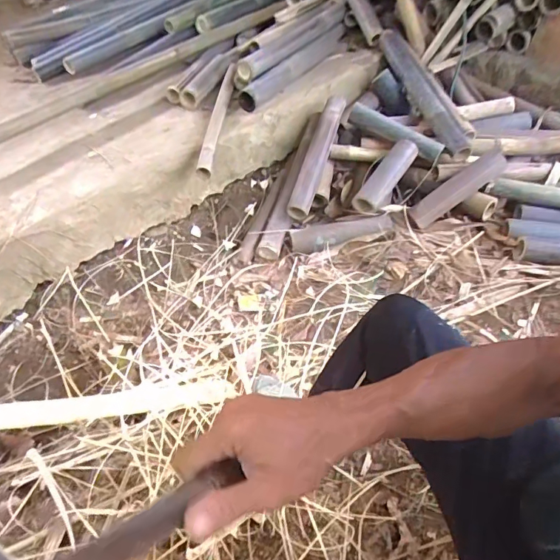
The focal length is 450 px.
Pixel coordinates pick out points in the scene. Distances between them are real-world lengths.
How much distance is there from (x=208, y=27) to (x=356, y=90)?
2.145 ft

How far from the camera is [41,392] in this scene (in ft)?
3.790

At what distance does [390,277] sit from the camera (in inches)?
52.27

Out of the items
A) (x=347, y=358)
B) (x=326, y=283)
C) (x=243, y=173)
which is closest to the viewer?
(x=347, y=358)

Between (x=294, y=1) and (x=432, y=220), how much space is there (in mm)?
1212

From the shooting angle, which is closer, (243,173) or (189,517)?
(189,517)

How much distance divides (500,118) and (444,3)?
1.917 ft

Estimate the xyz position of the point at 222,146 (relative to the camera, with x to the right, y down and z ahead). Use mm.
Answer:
(-188, -435, 1474)

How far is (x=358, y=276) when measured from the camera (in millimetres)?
1318

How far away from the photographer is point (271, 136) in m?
1.590

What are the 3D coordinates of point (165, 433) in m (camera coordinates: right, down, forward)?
(-0.248, 0.333, 0.977)

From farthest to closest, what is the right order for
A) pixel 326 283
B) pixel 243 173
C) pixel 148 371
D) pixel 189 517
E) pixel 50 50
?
pixel 50 50 → pixel 243 173 → pixel 326 283 → pixel 148 371 → pixel 189 517

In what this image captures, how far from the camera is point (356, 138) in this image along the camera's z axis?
1.720m

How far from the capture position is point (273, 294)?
1329 millimetres

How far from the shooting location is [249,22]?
184.9cm

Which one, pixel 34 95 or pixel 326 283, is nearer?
pixel 326 283

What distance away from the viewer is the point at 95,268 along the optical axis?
1332mm

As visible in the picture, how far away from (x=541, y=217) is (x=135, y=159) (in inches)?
49.60

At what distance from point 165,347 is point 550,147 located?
1.477 meters

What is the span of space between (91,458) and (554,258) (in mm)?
1314

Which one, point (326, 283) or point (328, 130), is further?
point (328, 130)

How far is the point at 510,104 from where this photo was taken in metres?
1.735

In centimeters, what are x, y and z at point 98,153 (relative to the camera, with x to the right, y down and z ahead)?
(-57.5, -40.2, 143.3)
